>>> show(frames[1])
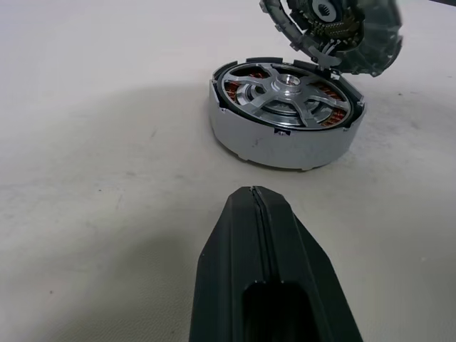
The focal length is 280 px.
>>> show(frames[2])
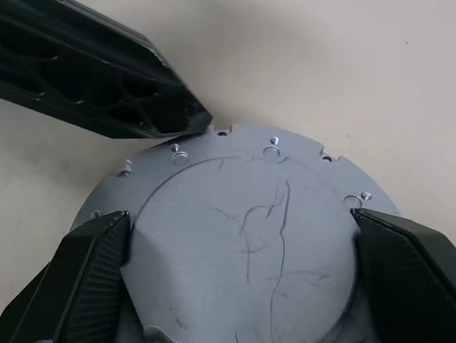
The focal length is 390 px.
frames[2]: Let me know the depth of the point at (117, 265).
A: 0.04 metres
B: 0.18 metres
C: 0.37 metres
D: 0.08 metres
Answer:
D
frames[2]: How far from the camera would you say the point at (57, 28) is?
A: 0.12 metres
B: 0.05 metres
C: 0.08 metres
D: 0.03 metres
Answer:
C
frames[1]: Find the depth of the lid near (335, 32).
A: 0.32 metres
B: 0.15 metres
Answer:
B
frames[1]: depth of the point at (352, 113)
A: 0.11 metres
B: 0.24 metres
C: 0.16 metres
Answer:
C
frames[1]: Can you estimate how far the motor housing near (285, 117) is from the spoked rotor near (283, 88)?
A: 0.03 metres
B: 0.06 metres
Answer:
A
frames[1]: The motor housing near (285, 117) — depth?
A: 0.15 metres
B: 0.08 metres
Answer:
A
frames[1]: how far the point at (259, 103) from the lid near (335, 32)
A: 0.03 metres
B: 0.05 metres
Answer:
B
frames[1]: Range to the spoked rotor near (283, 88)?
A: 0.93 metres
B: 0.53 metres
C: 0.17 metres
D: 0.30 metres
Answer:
C
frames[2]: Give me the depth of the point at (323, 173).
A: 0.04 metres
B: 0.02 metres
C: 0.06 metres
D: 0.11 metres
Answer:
D
